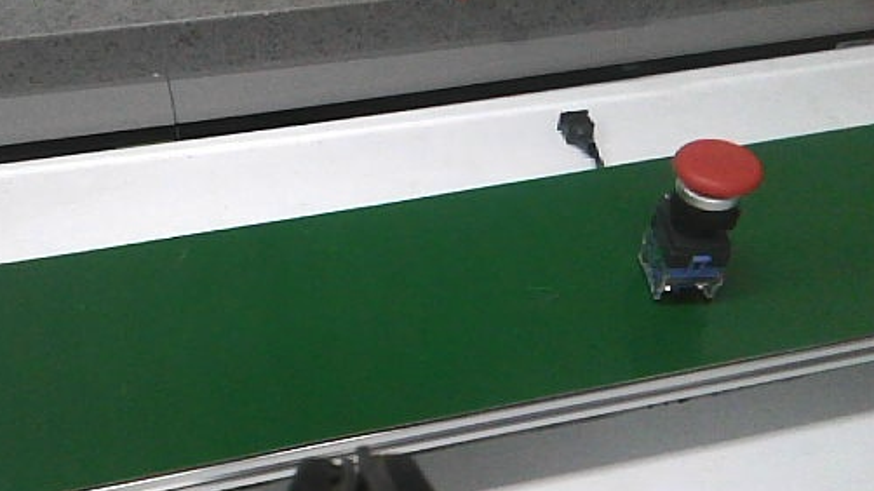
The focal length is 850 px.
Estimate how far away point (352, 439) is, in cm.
37.8
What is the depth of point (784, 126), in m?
0.63
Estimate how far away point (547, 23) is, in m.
0.62
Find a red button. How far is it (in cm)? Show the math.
Location: (716, 168)
Edge pixels: (674, 168), (761, 168)
Apparent span = 761 − 674 = 87 px
Actual span ≈ 3.6 cm
Depth = focal length × actual span / apparent span = 850 × 3.6 / 87 = 35.2 cm
